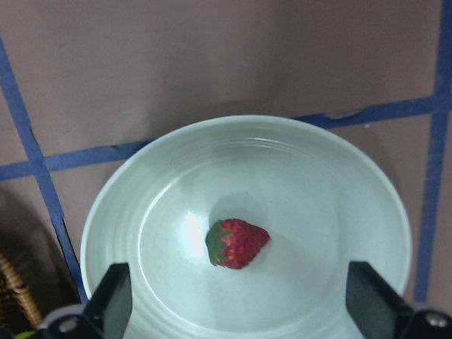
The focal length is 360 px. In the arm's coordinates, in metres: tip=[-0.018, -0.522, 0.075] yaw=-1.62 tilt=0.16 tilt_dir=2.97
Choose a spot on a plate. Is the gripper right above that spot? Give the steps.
Plate: at (281, 174)
Spot straight below the gripper: (235, 219)
Offset right in the image ~ 0.027 m
Offset up in the image ~ 0.024 m
Image right, in the arm's axes = (cos(yaw), sin(yaw)) = (cos(-1.62), sin(-1.62)) = (-0.049, -0.999)
Image up, in the arm's axes = (-sin(yaw), cos(yaw)) = (0.999, -0.049)
Move = offset right * image right + offset up * image up = 0.027 * (-0.049, -0.999) + 0.024 * (0.999, -0.049) = (0.023, -0.028) m
Goal = tip + move = (-0.018, -0.522) + (0.023, -0.028) = (0.005, -0.550) m
Distance to move = sqrt(0.023**2 + (-0.028)**2) = 0.036 m
Lined up (within 0.02 m)? 0.036 >= 0.02, so no
